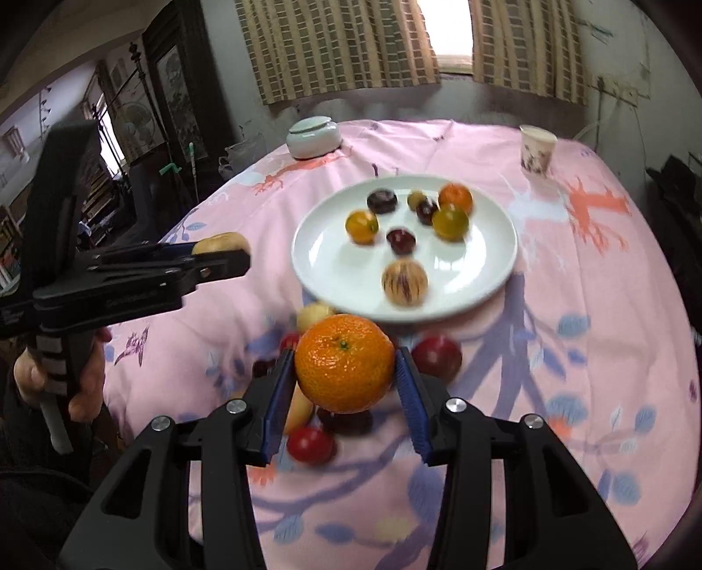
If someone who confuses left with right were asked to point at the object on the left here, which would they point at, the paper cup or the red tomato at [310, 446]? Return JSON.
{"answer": "the paper cup"}

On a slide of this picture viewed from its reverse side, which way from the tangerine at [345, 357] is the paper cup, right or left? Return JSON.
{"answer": "left"}

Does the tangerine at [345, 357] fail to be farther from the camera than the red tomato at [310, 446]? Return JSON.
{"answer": "yes"}

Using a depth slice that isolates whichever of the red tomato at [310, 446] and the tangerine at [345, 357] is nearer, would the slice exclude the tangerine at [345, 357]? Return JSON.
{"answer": "no"}

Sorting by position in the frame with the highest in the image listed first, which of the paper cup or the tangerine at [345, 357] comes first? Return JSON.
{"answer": "the paper cup"}

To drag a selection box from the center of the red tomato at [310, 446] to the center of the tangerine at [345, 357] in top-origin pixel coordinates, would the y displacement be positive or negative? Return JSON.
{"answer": "negative"}

